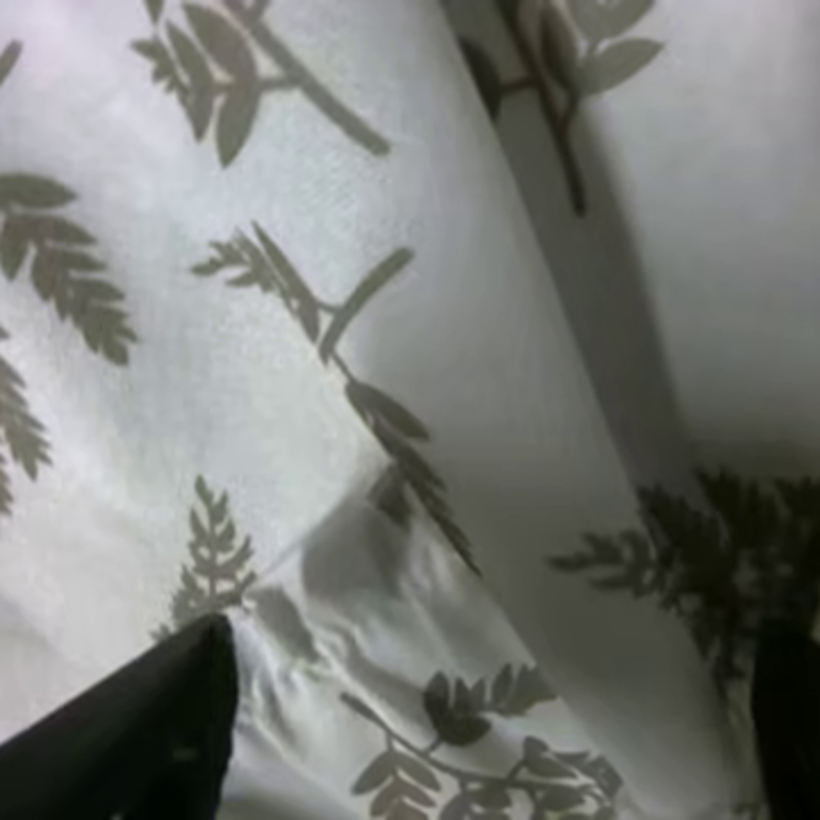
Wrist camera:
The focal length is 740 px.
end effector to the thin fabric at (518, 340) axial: 1.4 centimeters
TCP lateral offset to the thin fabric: 0.3 centimeters to the right
